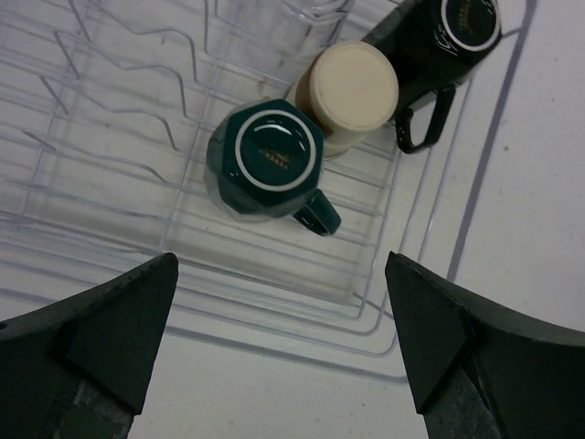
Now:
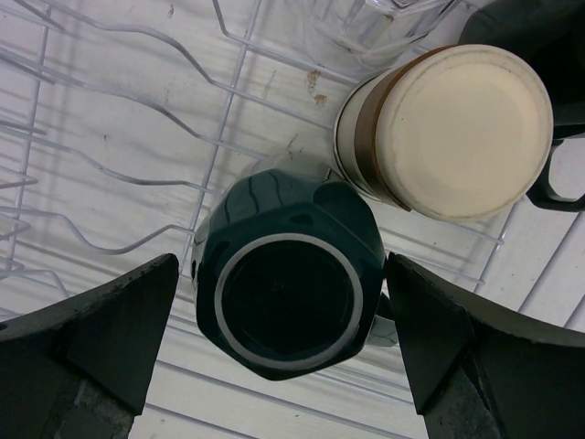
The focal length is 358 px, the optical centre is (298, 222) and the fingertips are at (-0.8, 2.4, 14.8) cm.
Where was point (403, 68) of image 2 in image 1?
[320, 52]
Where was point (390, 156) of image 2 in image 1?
[318, 93]
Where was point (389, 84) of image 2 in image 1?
[314, 60]
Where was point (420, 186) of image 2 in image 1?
[335, 109]
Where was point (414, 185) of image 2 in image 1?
[332, 109]
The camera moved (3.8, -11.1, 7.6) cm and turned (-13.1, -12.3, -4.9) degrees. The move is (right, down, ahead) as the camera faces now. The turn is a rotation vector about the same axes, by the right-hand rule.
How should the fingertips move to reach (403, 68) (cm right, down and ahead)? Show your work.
In image 1: (320, 52)
Lens distortion: small
Corrected for the turn = (320, 52) rotated by (13.1, 12.3, 4.9) degrees = (432, -68)
Shift in y = -68 − 68 = -136 px
Pixels from centre = -68 − 222 = -290 px
Depth = (focal length × move down − pixels from centre × move ahead) / shift = (358 × (-11.1) − (-290) × 7.6) / (-136) = (-3973.8 − (-2204)) / (-136) = -1769.8 / (-136) = 13.0 cm
Right of the camera = (x − centre x) × depth / focal length = (403 − 298) × 13.0 / 358 = 3.8 cm
Down from the camera = (y − centre y) × depth / focal length = (68 − 222) × 13.0 / 358 = -5.6 cm
From the fingertips = (right, down, depth) − fingertips = (3.8, -5.6, 13.0) − (-0.8, 2.4, 14.8) = (4.6, -8.0, -1.8) cm
Between the fingers? no
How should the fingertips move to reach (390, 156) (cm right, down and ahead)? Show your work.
In image 1: (318, 93)
Lens distortion: small
Corrected for the turn = (318, 93) rotated by (13.1, 12.3, 4.9) degrees = (422, -12)
Shift in y = -12 − 156 = -168 px
Pixels from centre = -12 − 222 = -234 px
Depth = (focal length × move down − pixels from centre × move ahead) / shift = (358 × (-11.1) − (-234) × 7.6) / (-168) = (-3973.8 − (-1778.4)) / (-168) = -2195.4 / (-168) = 13.1 cm
Right of the camera = (x − centre x) × depth / focal length = (390 − 298) × 13.1 / 358 = 3.4 cm
Down from the camera = (y − centre y) × depth / focal length = (156 − 222) × 13.1 / 358 = -2.4 cm
From the fingertips = (right, down, depth) − fingertips = (3.4, -2.4, 13.1) − (-0.8, 2.4, 14.8) = (4.2, -4.8, -1.7) cm
Between the fingers? no
